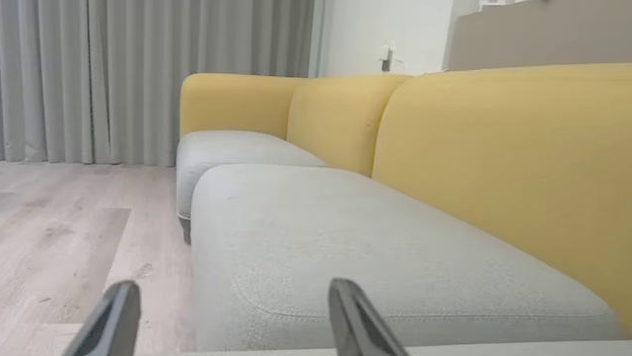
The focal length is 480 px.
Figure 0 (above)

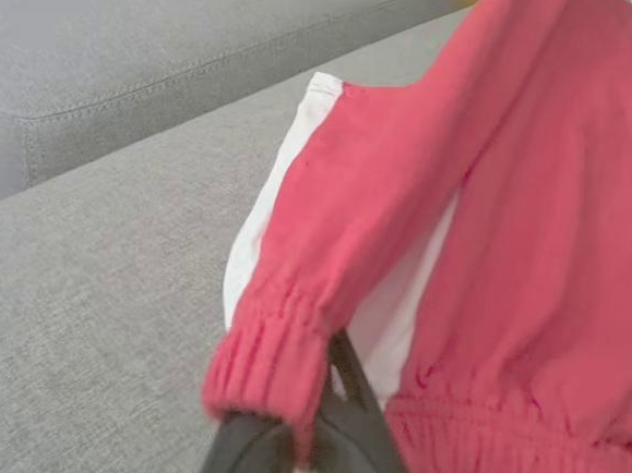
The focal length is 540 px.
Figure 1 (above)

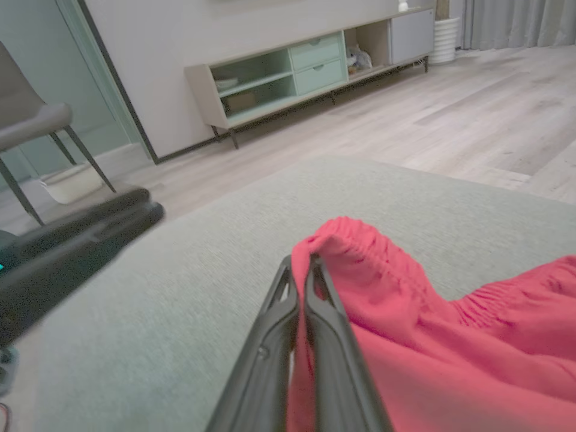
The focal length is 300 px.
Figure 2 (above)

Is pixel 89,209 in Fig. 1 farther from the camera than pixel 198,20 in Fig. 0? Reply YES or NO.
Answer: NO.
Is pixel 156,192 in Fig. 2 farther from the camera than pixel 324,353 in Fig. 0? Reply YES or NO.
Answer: YES.
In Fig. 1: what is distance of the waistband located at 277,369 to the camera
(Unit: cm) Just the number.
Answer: 8
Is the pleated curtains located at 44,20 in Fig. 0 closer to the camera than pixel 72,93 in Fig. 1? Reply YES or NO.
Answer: NO.
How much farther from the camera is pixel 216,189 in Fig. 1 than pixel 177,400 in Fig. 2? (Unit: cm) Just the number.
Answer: 9
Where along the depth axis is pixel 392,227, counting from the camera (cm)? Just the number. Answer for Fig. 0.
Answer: 89
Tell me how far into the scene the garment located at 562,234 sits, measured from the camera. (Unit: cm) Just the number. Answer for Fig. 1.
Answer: 16
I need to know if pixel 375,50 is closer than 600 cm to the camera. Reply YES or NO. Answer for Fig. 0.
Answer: YES.
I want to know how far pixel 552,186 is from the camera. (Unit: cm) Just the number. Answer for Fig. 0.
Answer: 94
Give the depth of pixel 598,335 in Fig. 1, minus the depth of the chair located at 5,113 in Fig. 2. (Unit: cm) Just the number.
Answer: -124
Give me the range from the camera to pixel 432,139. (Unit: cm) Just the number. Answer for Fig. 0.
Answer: 138
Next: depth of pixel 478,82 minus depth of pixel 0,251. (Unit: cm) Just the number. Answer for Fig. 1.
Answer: -9
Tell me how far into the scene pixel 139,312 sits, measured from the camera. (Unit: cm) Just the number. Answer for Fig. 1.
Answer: 21
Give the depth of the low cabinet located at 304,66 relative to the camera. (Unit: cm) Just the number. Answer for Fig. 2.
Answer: 199
